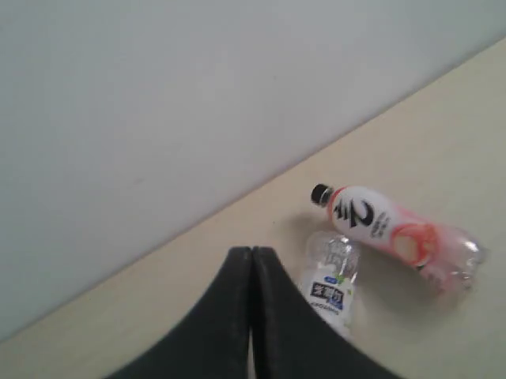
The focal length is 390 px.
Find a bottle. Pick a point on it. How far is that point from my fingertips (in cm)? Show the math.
Where the fingertips would meet: at (256, 275), depth: about 12.0 cm
Bottle: at (441, 252), depth: about 39.8 cm
Forward = object depth - fingertip depth = 39.8 - 12.0 = 27.8 cm
Right of the fingertips: about 19.1 cm
Down from the fingertips: about 4.9 cm
Distance = sqrt(forward^2 + right^2 + down^2) = sqrt(27.8^2 + 19.1^2 + 4.9^2) = 34.1 cm
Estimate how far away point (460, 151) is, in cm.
56.4
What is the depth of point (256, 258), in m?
0.106
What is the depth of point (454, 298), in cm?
42.1
